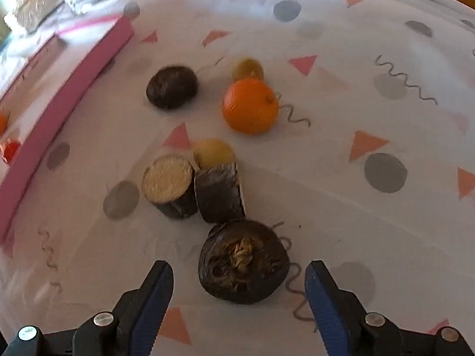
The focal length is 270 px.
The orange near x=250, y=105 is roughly four centimetres across.
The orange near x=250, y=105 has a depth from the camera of seventeen centimetres.
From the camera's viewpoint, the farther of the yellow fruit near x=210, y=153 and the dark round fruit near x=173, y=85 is the dark round fruit.
